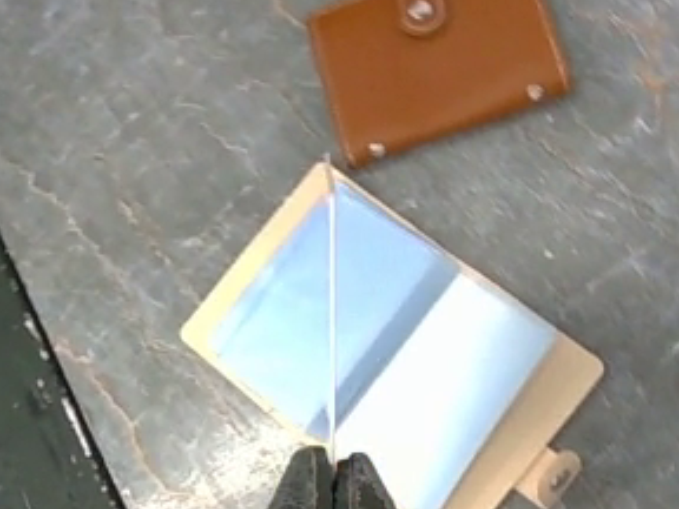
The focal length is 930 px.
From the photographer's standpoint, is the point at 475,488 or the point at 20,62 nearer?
the point at 475,488

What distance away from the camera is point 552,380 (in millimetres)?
372

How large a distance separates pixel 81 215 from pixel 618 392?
0.270m

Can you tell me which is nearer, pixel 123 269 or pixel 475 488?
pixel 475 488

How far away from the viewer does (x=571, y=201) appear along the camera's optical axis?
40.0 cm

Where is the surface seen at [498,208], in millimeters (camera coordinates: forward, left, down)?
(408, -69, -19)

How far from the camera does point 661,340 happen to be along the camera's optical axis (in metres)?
0.371

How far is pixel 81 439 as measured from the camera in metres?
0.424

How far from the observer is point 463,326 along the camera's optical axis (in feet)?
1.259

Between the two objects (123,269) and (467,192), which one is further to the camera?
(123,269)

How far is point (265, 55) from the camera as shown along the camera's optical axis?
465 millimetres

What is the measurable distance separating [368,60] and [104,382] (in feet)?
0.632

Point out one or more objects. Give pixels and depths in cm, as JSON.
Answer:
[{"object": "card", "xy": [333, 300], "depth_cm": 40.4}, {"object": "holder", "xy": [432, 371], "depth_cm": 38.2}]

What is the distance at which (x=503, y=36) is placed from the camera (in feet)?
1.360

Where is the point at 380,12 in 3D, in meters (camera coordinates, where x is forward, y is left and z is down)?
(0.436, -0.019, -0.109)

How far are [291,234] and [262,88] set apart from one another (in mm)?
79

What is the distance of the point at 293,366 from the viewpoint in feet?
1.315

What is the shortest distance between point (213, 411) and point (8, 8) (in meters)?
0.261
